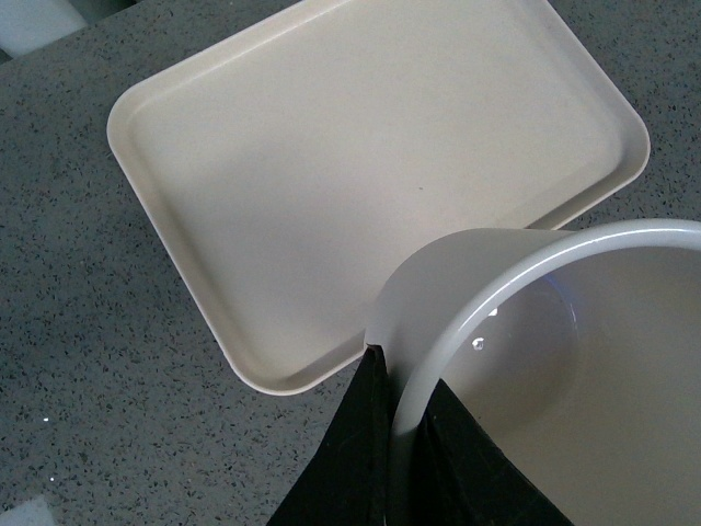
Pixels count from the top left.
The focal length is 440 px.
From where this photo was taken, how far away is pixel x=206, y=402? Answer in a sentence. Its depth is about 0.242 meters.
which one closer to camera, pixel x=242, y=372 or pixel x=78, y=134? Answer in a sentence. Pixel x=242, y=372 is the nearer one.
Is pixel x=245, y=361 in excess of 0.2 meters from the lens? yes
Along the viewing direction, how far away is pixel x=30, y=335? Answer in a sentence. That's 0.247 meters.
